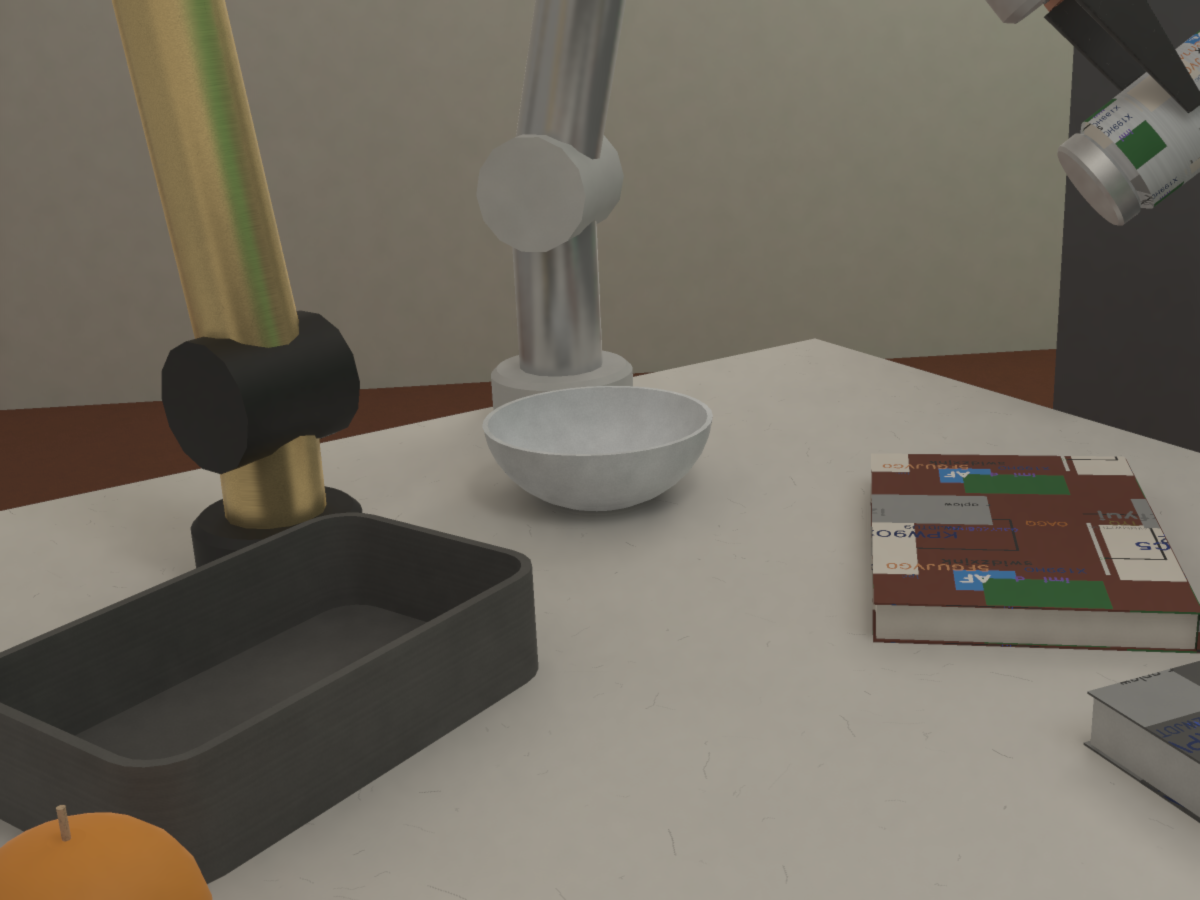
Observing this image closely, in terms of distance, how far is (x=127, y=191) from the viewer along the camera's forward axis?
351.0 centimetres

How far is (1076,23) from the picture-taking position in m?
0.852

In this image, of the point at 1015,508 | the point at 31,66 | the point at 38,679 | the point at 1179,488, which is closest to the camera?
the point at 38,679

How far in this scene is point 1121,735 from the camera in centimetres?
54.7

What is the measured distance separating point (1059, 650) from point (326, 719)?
317mm

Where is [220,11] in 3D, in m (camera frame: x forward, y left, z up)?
(0.684, 0.176, 0.203)

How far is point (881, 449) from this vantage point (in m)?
0.904

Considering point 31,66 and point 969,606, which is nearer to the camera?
point 969,606

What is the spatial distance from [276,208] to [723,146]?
1.085 m

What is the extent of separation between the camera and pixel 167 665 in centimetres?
63.5

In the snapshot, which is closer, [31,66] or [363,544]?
[363,544]

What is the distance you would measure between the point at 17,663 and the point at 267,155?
3.083 m

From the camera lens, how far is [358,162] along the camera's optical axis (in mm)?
3521

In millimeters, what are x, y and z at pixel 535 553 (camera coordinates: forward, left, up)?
(771, 34, -54)

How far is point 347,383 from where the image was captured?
2.389 ft

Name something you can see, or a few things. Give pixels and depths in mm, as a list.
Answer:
- tray (249,661): 659 mm
- jar (1136,146): 796 mm

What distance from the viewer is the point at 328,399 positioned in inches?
28.37

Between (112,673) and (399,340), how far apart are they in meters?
3.089
